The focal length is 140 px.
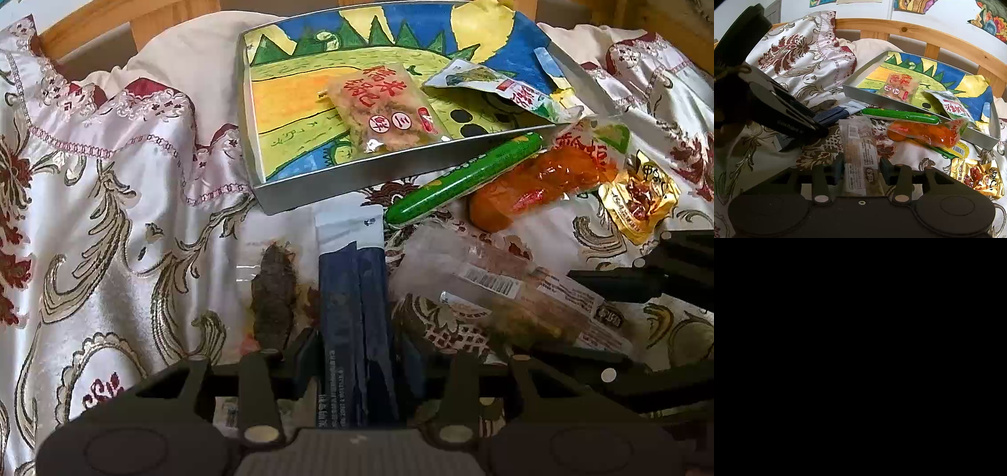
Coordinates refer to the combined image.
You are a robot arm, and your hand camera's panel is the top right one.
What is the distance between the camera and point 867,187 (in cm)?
11.5

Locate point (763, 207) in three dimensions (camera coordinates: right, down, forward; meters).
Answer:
(-0.043, 0.035, 0.040)

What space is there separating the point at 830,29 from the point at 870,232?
0.583 meters

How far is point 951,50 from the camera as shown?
1.017 ft

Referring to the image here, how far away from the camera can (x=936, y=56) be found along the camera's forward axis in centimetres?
35.3

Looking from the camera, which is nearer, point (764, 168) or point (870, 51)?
point (764, 168)

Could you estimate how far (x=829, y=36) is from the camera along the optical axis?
0.437 m

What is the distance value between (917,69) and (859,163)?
1.211ft

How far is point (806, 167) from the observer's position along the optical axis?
16.1 centimetres

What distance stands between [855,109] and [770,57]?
1.062 feet

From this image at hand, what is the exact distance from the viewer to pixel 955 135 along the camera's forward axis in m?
0.149

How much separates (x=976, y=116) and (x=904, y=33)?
0.345 meters

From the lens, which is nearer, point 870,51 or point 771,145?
point 771,145

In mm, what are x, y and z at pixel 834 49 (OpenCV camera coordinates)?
(-83, -237, 367)

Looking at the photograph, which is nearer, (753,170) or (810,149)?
(753,170)

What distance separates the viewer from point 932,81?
33.4 cm

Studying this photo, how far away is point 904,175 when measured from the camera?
0.081 metres
